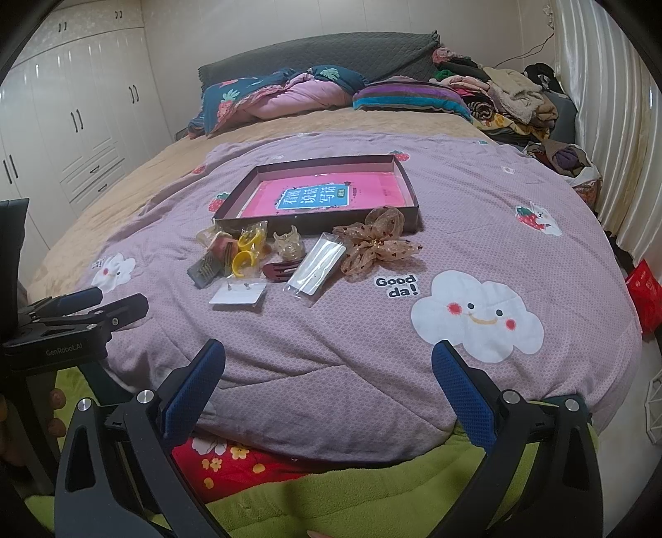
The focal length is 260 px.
How distant is the surface at 298,57 from the surface at 301,344? I need it in m.
Answer:
2.313
How far is the surface at 260,87 away from the surface at 163,132? I need it in m.
Answer:
1.921
Estimate the distance from the camera to the surface at 301,344. I need it in m.
Answer:
0.237
Depth reading at the surface at 479,138? I need it in m.
Answer:
0.657
How far away does the surface at 391,304 sit from the point where this was shot? I need it in m.
Answer:
0.255
